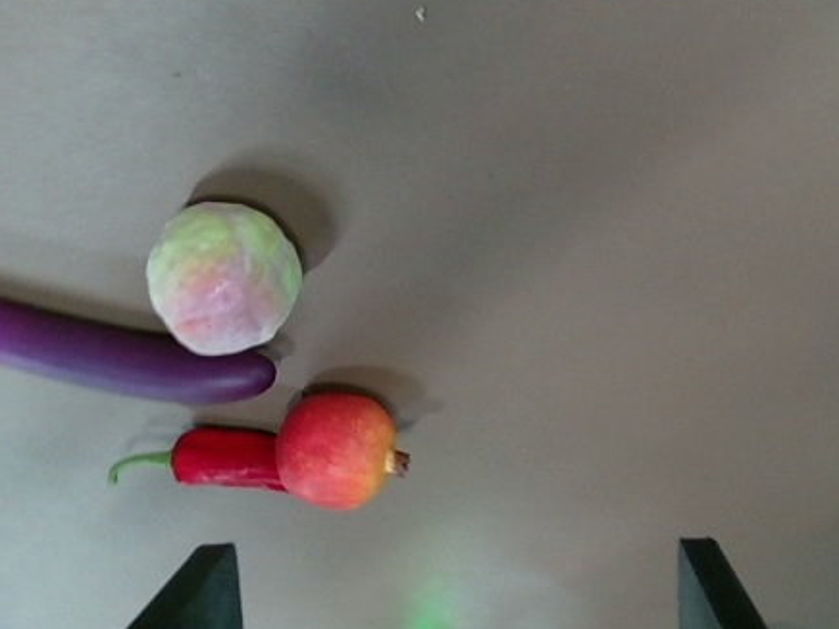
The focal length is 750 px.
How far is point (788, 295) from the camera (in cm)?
44.2
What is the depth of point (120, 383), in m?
0.45
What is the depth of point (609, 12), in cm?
32.2
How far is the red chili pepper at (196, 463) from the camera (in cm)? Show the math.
True size ≈ 4.0 cm
Edge pixels: (196, 484), (198, 428)
Apparent size = √((198 - 196)² + (484 - 428)²) = 56 px
Depth = focal length × true size / apparent size = 750 × 4.0 / 56 = 53.6 cm
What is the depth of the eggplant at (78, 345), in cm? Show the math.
True size ≈ 3.8 cm
Edge pixels: (70, 382), (84, 320)
Apparent size = √((84 - 70)² + (382 - 320)²) = 64 px
Depth = focal length × true size / apparent size = 750 × 3.8 / 64 = 44.5 cm
